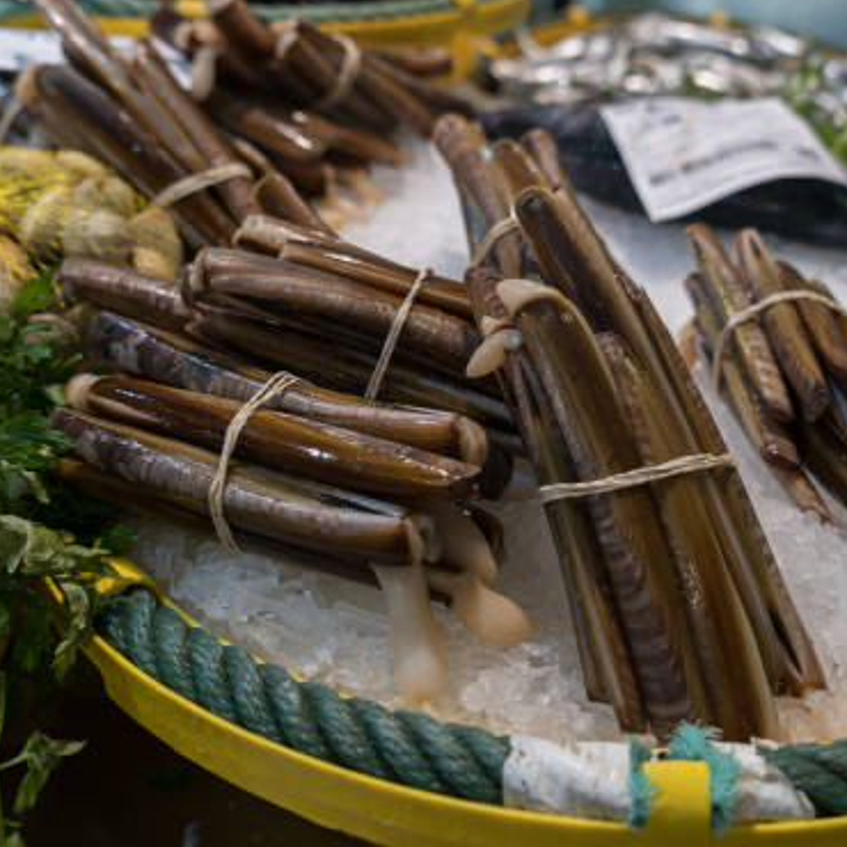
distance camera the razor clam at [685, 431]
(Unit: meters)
I'd say 0.302 meters.

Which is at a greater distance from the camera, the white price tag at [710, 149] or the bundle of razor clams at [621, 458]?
The white price tag sits farther back.

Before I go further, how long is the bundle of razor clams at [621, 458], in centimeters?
Approximately 16.9 centimeters.

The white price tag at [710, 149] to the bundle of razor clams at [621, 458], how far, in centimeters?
23.9 centimeters

